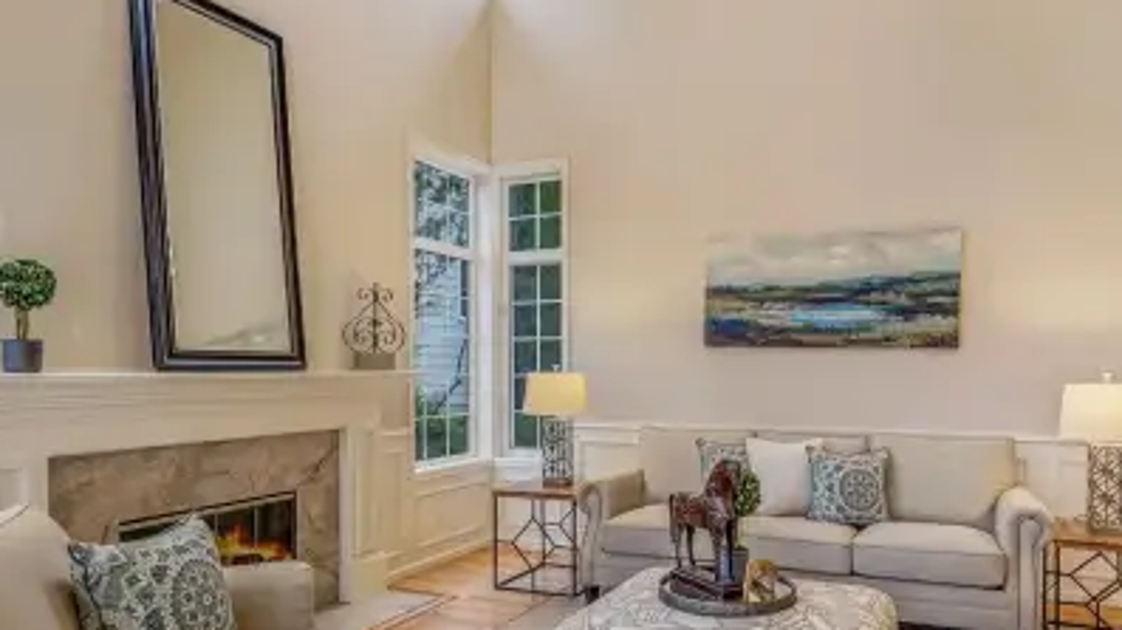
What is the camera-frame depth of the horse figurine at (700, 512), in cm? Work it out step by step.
Edge pixels: (724, 459), (720, 565)
Actual size across the view ≈ 33.7 cm
Size in the image = √((724 − 720)² + (565 − 459)²) = 106 px
Focal length ≈ 830 px
Distance = focal length × actual size / size in the image = 830 × 33.7 / 106 = 263.9 cm
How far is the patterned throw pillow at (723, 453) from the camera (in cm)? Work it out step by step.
Edge pixels: (698, 458), (748, 458)
Actual size across the view ≈ 27.1 cm
Size in the image = 748 − 698 = 50 px
Distance = focal length × actual size / size in the image = 830 × 27.1 / 50 = 449.9 cm
